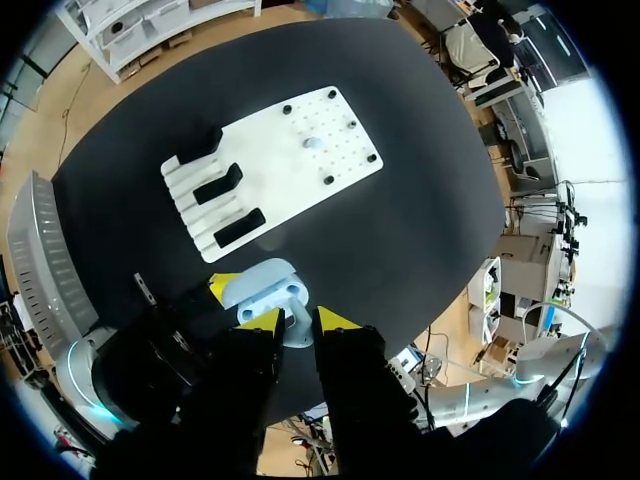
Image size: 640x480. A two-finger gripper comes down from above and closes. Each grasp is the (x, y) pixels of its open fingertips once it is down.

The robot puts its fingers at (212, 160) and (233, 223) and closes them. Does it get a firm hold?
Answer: No

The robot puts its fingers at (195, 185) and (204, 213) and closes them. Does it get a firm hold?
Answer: Yes

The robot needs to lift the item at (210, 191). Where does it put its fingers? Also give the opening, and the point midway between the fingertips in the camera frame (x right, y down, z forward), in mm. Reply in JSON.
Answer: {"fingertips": [[212, 173], [228, 201]], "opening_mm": 43, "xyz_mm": [-110, -58, 248]}

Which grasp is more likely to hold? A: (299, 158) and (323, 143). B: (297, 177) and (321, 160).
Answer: A

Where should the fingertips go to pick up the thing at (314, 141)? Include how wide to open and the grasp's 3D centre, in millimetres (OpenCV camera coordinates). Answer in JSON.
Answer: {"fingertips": [[297, 139], [321, 154]], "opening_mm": 39, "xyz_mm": [3, -119, 275]}

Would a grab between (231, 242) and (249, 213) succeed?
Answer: No

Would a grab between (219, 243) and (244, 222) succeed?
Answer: No

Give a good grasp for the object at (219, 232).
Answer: [[232, 213], [248, 242]]

